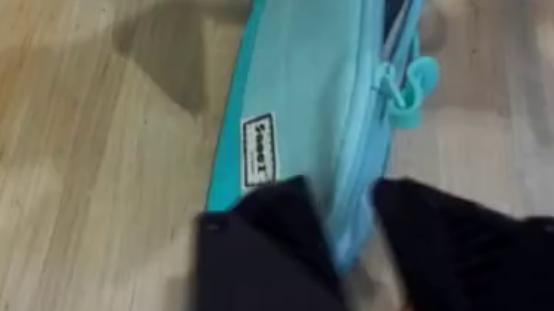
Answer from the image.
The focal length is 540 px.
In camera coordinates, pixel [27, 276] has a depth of 25 cm.
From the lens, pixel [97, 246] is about 26 cm away.
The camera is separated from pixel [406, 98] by 22 cm.
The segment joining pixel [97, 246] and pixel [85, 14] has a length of 14 cm.
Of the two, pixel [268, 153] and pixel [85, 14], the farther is pixel [85, 14].
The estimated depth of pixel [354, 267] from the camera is 28 cm.
